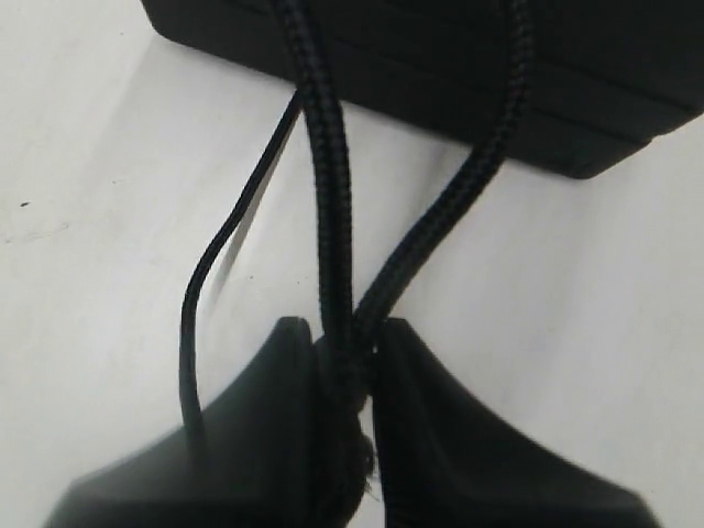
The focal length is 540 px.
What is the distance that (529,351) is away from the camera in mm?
316

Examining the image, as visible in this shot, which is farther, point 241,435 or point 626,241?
point 626,241

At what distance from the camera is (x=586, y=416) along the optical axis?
1.025 feet

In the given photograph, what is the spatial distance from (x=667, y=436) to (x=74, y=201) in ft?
1.212

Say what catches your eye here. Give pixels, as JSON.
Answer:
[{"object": "black cord", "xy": [330, 187]}]

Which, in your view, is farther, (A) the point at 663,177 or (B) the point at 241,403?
(A) the point at 663,177

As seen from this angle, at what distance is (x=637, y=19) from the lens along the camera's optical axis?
18.8 cm

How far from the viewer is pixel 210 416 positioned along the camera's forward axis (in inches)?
3.01

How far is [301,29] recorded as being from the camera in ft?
0.325

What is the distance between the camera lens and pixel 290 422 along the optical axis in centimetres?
7.6

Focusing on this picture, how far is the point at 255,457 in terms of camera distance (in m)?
0.064

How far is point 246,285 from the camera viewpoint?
31.9cm

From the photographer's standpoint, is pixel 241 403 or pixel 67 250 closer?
pixel 241 403

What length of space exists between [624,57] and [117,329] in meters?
0.290

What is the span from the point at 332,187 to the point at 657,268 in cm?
28.4

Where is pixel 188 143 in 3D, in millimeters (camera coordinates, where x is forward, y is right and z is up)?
(326, -97, 58)

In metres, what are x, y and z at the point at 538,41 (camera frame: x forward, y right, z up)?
(0.214, 0.074, 0.078)

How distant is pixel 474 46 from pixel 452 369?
0.178 m
